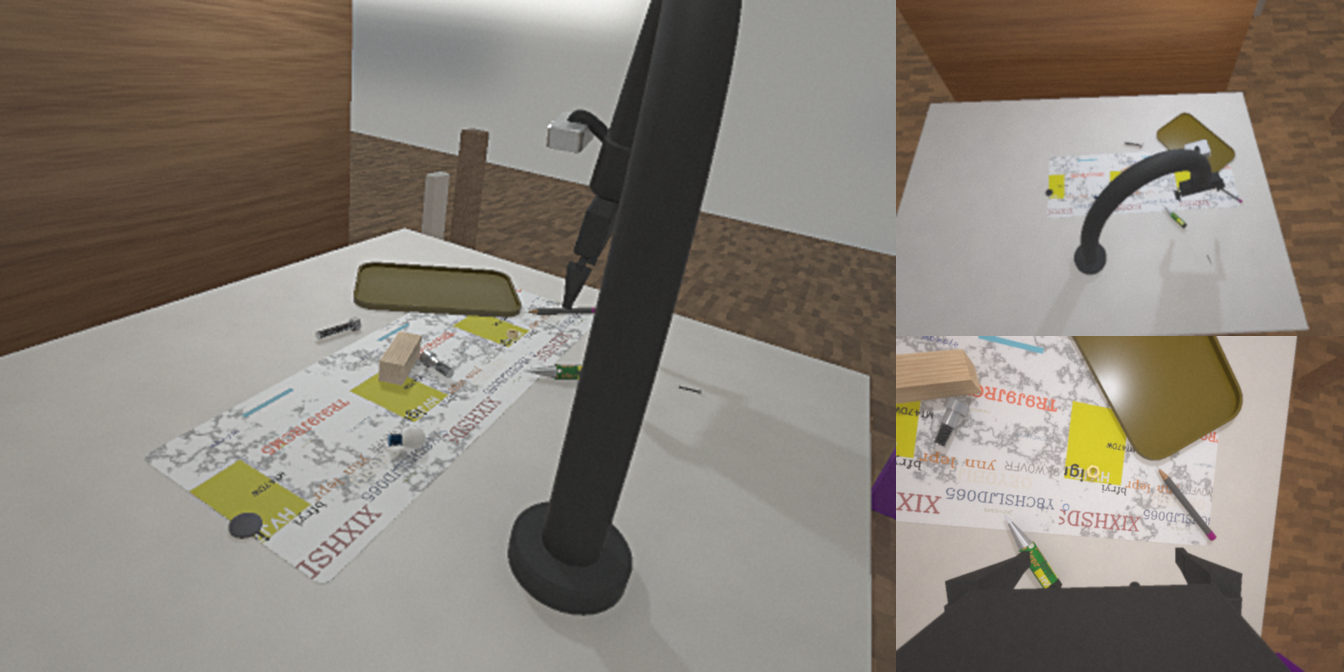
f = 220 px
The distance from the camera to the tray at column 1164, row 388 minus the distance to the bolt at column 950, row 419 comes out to 56 millimetres.
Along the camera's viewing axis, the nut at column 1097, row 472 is 244 millimetres out.
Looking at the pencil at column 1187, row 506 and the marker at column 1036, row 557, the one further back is the pencil.
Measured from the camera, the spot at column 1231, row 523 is 288 millimetres away.
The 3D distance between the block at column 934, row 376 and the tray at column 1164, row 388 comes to 225 millimetres.
